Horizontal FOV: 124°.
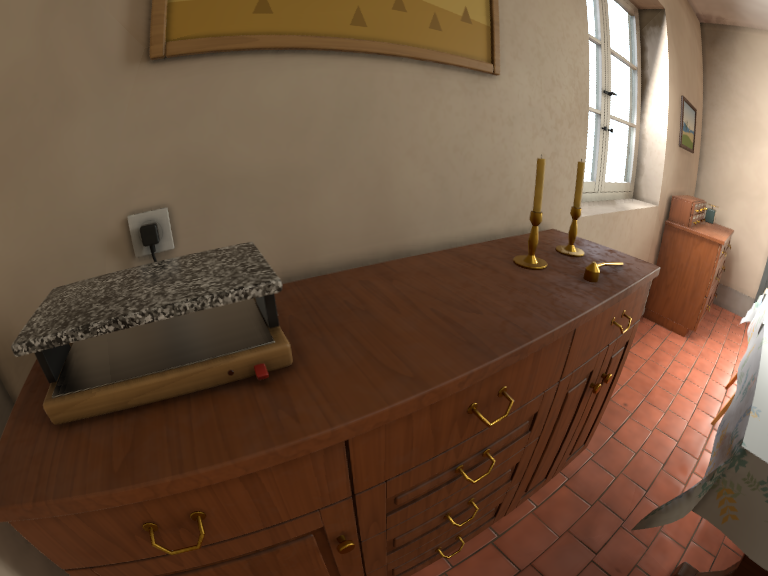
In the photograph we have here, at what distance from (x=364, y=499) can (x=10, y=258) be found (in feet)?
2.660

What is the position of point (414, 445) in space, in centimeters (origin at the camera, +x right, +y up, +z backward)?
(4.5, -23.4, -49.1)

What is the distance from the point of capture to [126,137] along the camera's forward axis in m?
0.490

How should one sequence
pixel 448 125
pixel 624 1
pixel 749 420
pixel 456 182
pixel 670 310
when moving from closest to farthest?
pixel 749 420 < pixel 448 125 < pixel 456 182 < pixel 624 1 < pixel 670 310

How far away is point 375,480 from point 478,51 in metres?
1.004

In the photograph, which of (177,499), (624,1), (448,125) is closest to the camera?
(177,499)

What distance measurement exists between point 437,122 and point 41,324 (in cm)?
89.7

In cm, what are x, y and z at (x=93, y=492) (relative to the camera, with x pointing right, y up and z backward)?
(-31.2, -22.0, -24.4)

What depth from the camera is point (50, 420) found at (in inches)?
12.49

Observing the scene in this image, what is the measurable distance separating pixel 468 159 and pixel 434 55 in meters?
0.300

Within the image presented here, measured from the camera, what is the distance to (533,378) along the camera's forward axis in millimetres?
612

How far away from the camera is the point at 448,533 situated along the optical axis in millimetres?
743

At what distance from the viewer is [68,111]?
40.4cm

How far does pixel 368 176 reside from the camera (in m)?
0.779

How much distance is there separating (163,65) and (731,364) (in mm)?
3226

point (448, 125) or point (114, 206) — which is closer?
point (114, 206)

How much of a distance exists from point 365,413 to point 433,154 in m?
0.673

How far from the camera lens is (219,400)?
1.333 feet

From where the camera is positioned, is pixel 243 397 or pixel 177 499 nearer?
pixel 177 499

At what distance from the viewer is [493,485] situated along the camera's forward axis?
745mm

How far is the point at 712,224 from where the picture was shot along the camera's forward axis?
2069mm

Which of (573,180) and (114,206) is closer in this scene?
(114,206)

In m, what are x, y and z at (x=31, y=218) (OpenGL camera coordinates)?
(-0.673, 0.133, -0.427)
